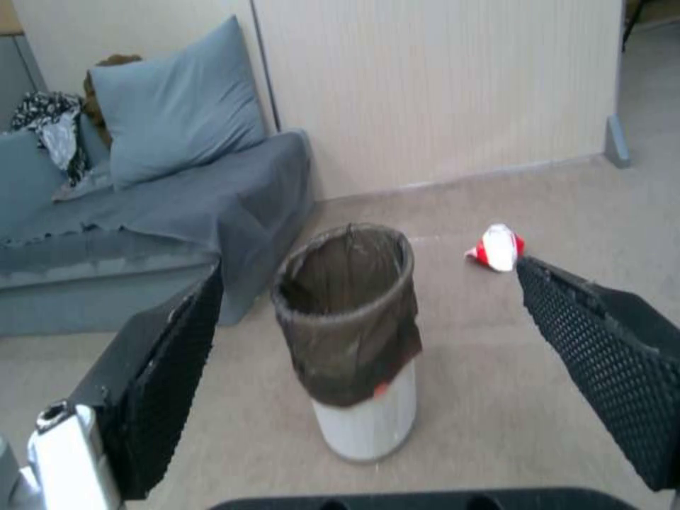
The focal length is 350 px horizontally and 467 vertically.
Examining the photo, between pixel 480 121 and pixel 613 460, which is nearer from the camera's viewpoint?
pixel 613 460

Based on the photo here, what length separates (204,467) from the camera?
0.650m

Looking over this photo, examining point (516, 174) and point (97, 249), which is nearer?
point (97, 249)

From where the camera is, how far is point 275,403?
28.86 inches

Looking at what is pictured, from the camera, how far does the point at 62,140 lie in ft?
5.073

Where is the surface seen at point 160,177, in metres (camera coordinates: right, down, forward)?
(-0.703, -0.244, 1.363)

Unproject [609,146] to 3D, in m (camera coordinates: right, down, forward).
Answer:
(0.971, -0.308, 1.237)

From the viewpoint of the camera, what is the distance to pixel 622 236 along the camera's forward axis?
2.836 feet

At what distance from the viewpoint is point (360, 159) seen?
154.1cm

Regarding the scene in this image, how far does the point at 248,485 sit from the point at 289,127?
1212 mm

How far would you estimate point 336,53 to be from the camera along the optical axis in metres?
1.386

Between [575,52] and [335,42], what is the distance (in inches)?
33.85

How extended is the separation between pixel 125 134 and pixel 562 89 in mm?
1661

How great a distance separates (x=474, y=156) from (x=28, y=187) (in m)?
1.876

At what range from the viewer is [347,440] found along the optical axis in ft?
1.860

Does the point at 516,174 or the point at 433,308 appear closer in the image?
the point at 433,308

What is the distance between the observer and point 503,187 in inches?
50.06

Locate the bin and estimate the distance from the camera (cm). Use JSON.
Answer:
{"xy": [351, 333], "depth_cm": 48.3}
